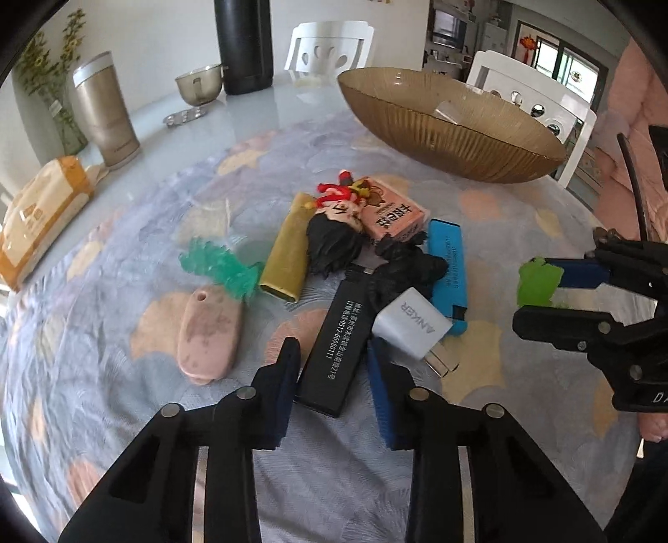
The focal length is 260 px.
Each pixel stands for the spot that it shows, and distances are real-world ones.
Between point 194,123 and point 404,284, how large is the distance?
42.4 centimetres

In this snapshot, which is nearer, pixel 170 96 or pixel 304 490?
pixel 304 490

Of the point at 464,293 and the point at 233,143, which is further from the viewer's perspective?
the point at 233,143

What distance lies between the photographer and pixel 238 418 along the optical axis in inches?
2.52

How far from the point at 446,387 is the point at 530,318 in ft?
0.179

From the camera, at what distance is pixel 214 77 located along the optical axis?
358mm

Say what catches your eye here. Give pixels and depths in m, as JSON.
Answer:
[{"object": "Anker charger", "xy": [411, 324], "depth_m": 0.107}]

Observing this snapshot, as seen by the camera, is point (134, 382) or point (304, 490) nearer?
point (304, 490)

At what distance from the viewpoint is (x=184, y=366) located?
110 millimetres

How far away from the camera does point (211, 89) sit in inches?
14.76

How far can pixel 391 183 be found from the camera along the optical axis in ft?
0.676

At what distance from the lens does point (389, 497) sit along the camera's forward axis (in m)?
0.084

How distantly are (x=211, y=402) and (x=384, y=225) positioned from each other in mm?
139

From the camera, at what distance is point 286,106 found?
13.23 inches

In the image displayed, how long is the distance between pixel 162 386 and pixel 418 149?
0.240m

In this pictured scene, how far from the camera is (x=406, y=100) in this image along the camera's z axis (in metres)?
0.290

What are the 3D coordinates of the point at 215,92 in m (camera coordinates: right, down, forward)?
(-0.241, -0.388, 0.390)

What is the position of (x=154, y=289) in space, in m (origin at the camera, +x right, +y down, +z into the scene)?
(-0.119, 0.007, 0.144)
